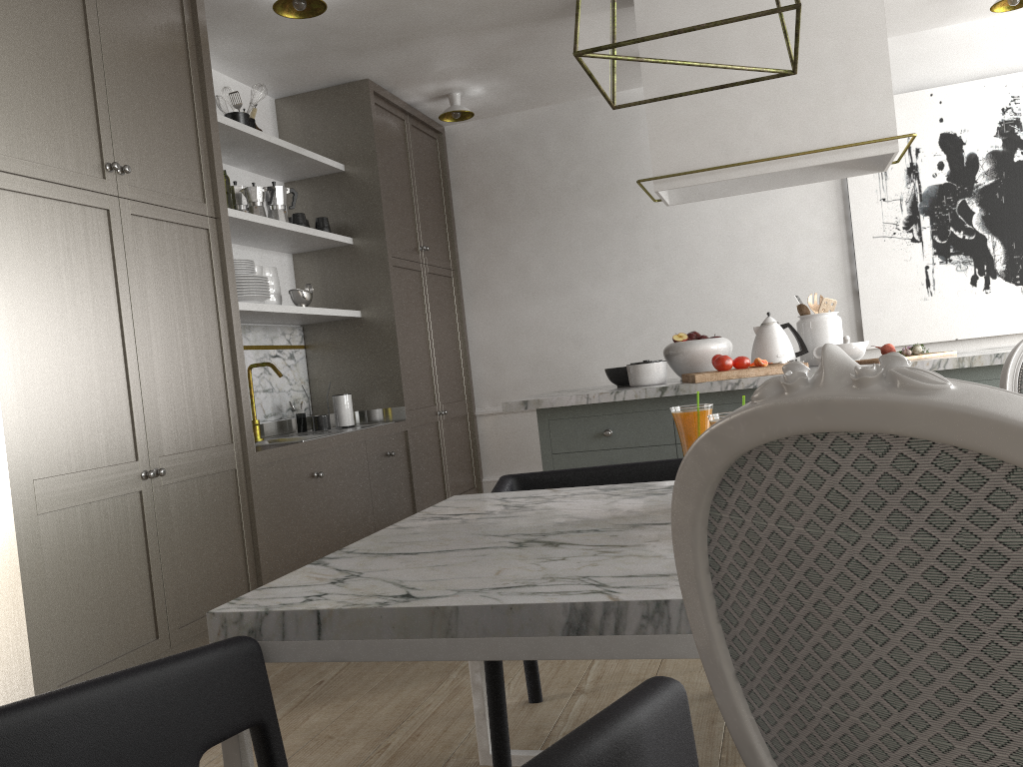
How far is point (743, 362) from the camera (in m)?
3.22
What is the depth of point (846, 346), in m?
3.37
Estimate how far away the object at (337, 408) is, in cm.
429.2
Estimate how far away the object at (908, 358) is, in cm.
324.9
